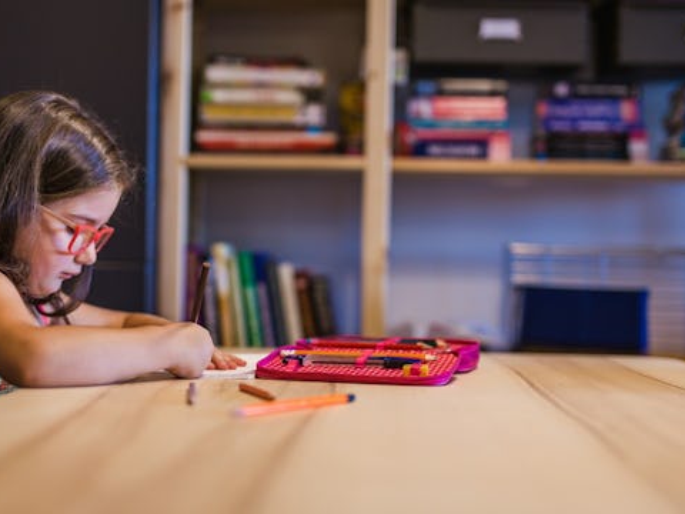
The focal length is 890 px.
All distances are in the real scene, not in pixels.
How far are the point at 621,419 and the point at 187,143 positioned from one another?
145cm

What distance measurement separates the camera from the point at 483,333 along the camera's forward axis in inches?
87.7

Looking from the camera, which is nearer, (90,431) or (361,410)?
(90,431)

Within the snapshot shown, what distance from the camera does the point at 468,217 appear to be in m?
2.34

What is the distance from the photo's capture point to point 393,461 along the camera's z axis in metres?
0.55

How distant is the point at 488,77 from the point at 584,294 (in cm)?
58

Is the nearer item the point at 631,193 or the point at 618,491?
the point at 618,491

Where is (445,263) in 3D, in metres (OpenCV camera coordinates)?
(0.27, 0.02, 2.34)

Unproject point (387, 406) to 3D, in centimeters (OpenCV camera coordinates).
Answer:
(4, 13, 76)

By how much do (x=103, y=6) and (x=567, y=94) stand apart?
107 cm

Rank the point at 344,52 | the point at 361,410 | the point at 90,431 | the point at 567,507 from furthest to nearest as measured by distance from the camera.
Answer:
the point at 344,52, the point at 361,410, the point at 90,431, the point at 567,507

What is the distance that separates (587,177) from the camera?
7.45 feet

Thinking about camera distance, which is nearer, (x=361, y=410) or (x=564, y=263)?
(x=361, y=410)

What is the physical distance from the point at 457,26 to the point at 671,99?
1.97 ft

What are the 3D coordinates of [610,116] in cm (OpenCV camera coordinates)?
(62, -32, 208)

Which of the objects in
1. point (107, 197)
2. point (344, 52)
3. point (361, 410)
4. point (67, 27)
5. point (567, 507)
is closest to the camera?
point (567, 507)

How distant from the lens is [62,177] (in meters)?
1.13

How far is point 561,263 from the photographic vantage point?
2.34 meters

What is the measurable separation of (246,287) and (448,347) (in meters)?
1.00

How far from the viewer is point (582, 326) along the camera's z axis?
2085 millimetres

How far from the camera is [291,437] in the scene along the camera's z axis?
2.00 feet

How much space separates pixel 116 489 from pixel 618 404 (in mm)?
523

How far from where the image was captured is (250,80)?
6.66 ft
